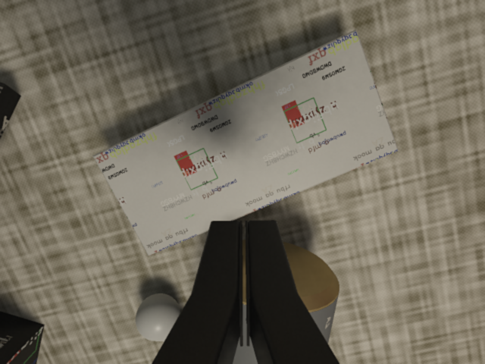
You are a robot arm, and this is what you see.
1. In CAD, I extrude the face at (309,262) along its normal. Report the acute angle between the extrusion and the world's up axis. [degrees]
about 90°
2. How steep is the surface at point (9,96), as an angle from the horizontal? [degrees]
about 90°
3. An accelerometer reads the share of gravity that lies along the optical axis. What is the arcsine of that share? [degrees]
about 77°
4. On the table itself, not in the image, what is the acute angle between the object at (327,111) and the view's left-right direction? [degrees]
about 25°
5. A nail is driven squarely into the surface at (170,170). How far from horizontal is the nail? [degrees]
about 90°
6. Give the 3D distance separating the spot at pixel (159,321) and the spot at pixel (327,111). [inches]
about 6 in
